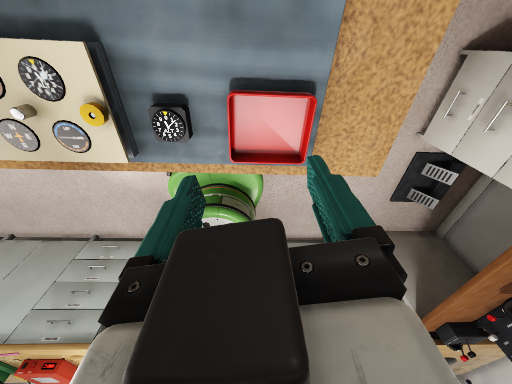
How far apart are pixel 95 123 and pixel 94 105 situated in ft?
0.080

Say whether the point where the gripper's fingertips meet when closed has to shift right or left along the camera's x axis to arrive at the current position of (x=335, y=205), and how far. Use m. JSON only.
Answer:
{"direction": "right", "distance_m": 0.042}

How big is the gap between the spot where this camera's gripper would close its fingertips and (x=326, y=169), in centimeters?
5.7

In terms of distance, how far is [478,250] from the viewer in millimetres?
1423

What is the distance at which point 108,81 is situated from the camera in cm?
27.9

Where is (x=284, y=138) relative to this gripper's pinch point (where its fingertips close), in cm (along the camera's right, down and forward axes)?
(5.2, -8.4, 18.8)

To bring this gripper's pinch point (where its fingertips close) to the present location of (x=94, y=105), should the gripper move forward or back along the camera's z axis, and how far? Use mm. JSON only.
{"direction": "forward", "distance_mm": 105}

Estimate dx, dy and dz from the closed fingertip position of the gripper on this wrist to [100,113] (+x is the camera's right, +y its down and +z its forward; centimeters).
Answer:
(-20.5, -9.6, 10.9)

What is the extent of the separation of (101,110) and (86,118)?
2.5 cm

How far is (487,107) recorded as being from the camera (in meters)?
0.832

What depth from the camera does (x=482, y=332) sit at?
1.028 metres

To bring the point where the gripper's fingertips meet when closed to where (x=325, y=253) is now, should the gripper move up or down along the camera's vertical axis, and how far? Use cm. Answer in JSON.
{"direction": "down", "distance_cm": 3.0}

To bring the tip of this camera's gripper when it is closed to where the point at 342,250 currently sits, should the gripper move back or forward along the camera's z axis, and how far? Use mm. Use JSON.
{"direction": "back", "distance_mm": 90}

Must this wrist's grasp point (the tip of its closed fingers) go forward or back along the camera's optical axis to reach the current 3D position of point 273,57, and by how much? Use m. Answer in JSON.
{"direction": "forward", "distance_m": 0.122}

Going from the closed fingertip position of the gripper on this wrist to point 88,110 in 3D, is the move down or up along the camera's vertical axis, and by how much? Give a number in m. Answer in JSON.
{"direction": "up", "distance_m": 0.099}

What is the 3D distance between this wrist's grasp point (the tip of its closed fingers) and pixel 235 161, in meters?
0.192

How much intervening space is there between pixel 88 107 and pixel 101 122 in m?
0.021

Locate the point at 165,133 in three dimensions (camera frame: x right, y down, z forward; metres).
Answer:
(-0.139, -0.090, 0.308)

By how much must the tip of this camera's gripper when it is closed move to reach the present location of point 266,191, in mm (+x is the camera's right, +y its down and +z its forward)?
(78, 5, 1289)

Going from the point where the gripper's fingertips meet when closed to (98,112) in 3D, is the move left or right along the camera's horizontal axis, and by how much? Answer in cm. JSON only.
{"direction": "left", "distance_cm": 20.8}
